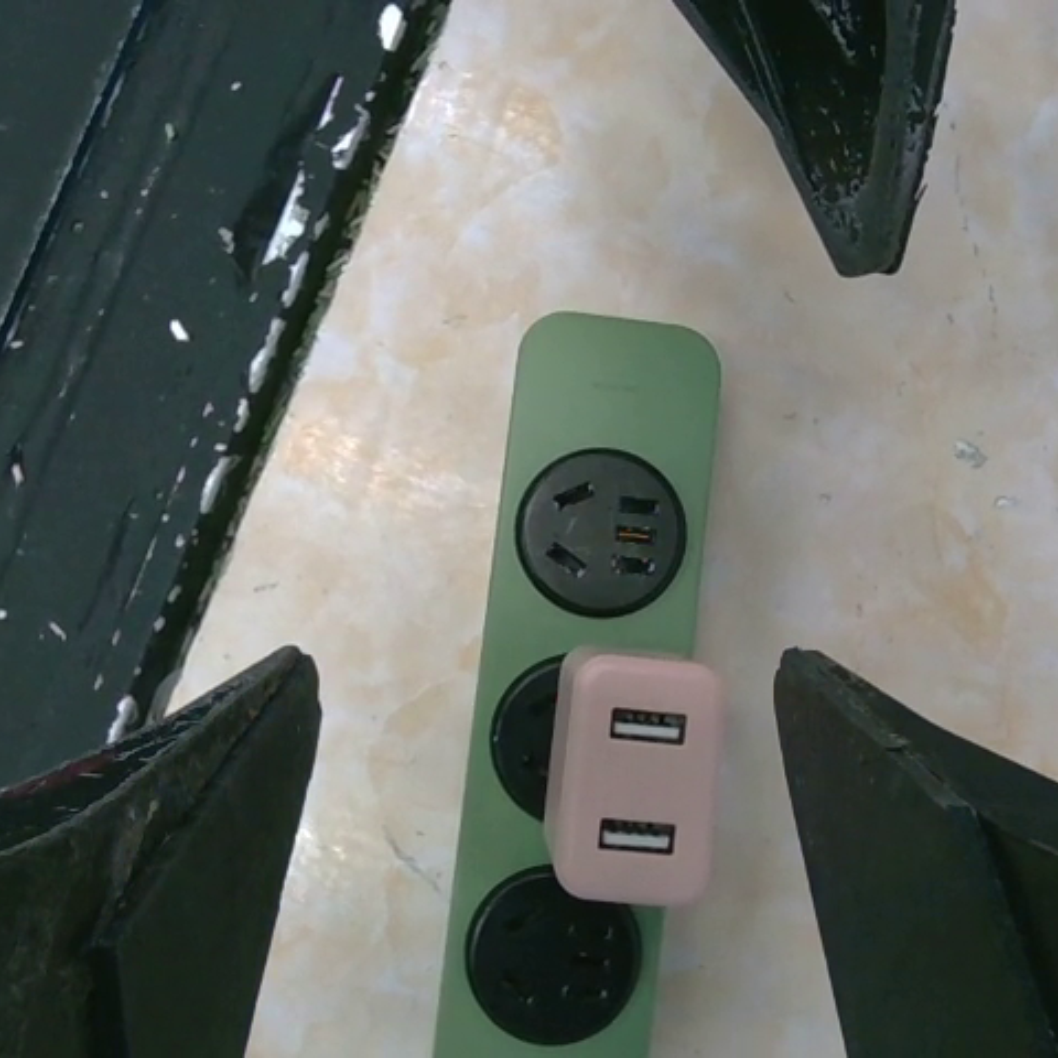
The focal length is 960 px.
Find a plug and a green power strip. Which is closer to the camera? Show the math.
Plug: at (638, 728), depth ≈ 15.7 cm
Green power strip: at (620, 375), depth ≈ 21.0 cm
Comparison: 15.7 < 21.0
Answer: plug
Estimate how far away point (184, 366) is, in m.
0.234
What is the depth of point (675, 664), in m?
0.158
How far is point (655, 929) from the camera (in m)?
0.203
